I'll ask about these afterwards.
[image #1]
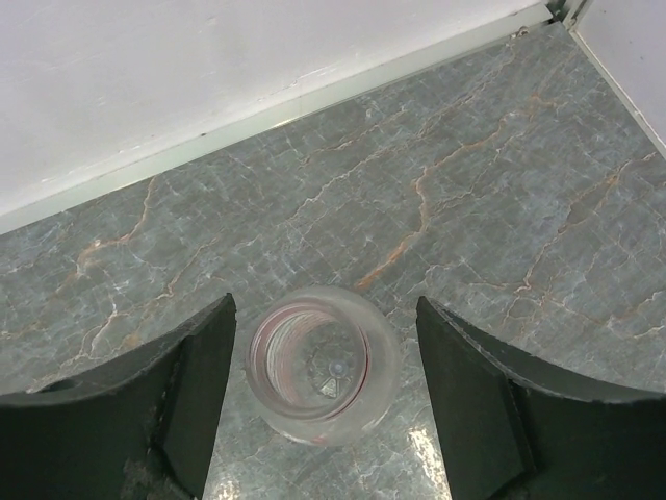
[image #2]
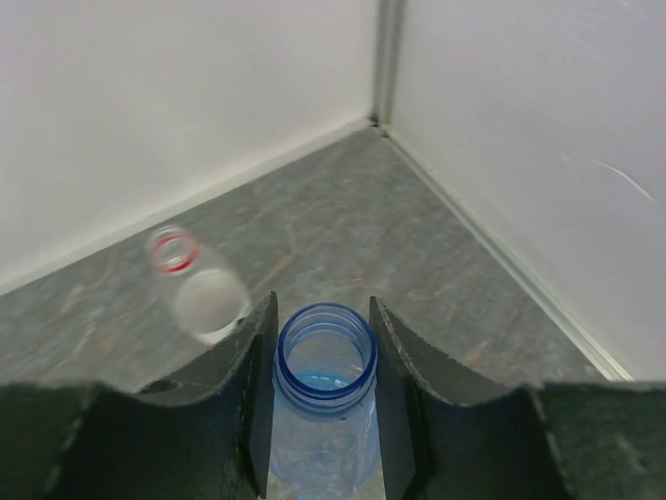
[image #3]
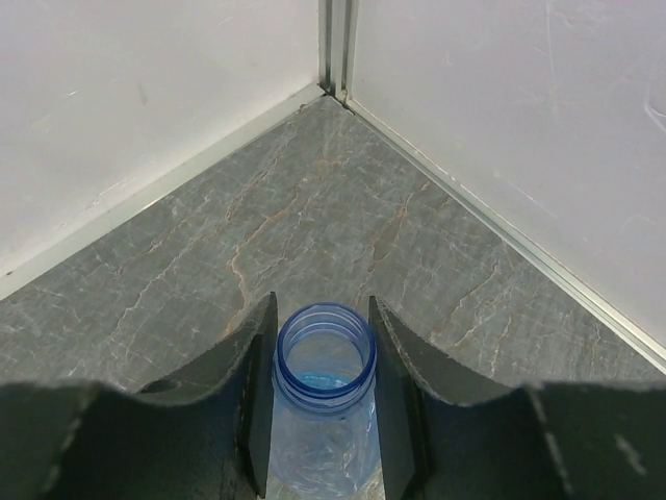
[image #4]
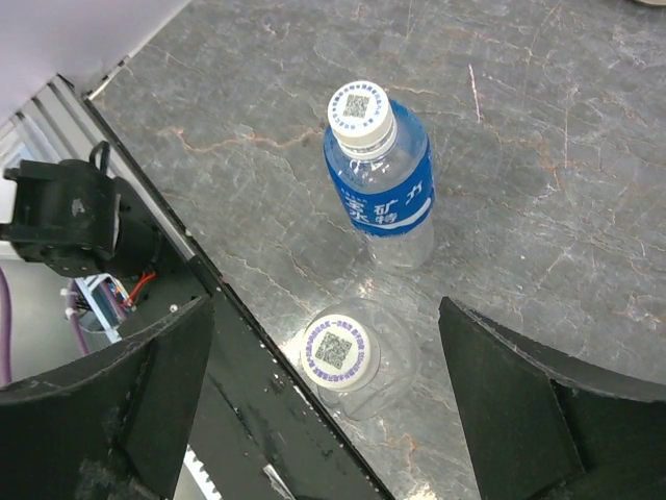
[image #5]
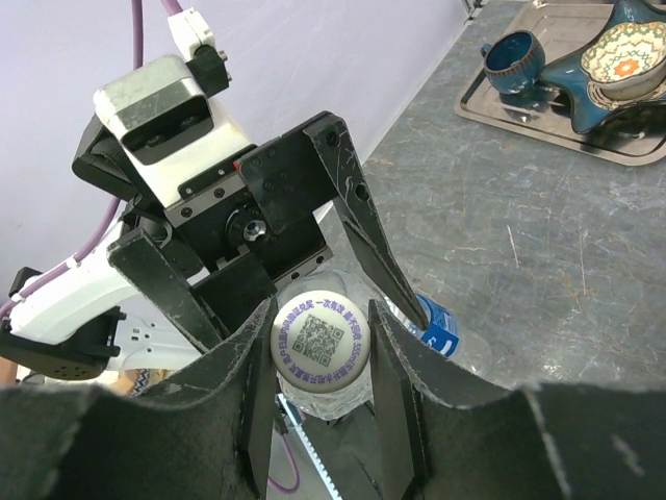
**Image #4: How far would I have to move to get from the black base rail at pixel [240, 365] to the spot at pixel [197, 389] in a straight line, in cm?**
The distance from the black base rail at pixel [240, 365] to the spot at pixel [197, 389] is 27.0 cm.

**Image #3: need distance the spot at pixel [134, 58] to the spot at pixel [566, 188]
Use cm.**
Straight-line distance, the spot at pixel [134, 58] to the spot at pixel [566, 188]: 38.3 cm.

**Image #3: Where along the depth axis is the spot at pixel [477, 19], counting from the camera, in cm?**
The spot at pixel [477, 19] sits 32.6 cm from the camera.

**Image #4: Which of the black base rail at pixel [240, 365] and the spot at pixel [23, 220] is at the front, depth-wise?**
In the comparison between the black base rail at pixel [240, 365] and the spot at pixel [23, 220], the closer to the camera is the spot at pixel [23, 220].

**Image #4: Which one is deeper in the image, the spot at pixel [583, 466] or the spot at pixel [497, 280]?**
Between the spot at pixel [497, 280] and the spot at pixel [583, 466], the object deeper in the scene is the spot at pixel [497, 280].

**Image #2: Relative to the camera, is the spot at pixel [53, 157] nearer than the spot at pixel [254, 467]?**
No.

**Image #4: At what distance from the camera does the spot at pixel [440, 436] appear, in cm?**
The camera depth at the spot at pixel [440, 436] is 33.5 cm.

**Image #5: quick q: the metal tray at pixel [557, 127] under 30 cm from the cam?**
No.

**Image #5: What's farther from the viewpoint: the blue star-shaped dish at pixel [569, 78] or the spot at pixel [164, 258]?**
Of the pair the blue star-shaped dish at pixel [569, 78] and the spot at pixel [164, 258], the one farther out is the blue star-shaped dish at pixel [569, 78].

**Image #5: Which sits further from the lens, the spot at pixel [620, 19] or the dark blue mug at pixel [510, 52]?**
Given the dark blue mug at pixel [510, 52] and the spot at pixel [620, 19], the farther one from the lens is the dark blue mug at pixel [510, 52].

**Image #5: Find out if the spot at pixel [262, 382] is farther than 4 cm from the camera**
Yes.

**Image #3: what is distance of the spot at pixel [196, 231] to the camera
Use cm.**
The range from the camera to the spot at pixel [196, 231] is 38.2 cm.

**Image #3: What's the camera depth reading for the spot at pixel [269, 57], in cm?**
Judging by eye, the spot at pixel [269, 57] is 42.2 cm from the camera.

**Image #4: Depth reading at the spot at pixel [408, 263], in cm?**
The estimated depth of the spot at pixel [408, 263] from the camera is 35.4 cm.

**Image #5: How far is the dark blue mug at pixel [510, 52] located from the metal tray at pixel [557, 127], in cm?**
The direct distance between the dark blue mug at pixel [510, 52] and the metal tray at pixel [557, 127] works out to 15.6 cm.

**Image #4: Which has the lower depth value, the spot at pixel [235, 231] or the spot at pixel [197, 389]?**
Measured from the camera, the closer of the spot at pixel [235, 231] and the spot at pixel [197, 389] is the spot at pixel [197, 389].

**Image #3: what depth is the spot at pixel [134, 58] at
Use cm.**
Seen from the camera, the spot at pixel [134, 58] lies at a depth of 32.4 cm.

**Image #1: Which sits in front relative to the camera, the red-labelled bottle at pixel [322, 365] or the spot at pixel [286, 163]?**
Of the red-labelled bottle at pixel [322, 365] and the spot at pixel [286, 163], the camera is closer to the red-labelled bottle at pixel [322, 365].

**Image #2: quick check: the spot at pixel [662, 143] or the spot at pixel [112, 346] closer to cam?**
Comparing how far the spot at pixel [662, 143] and the spot at pixel [112, 346] are from the camera, the nearer is the spot at pixel [662, 143].

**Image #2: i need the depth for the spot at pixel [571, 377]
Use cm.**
The camera's distance to the spot at pixel [571, 377] comes out to 44.8 cm.

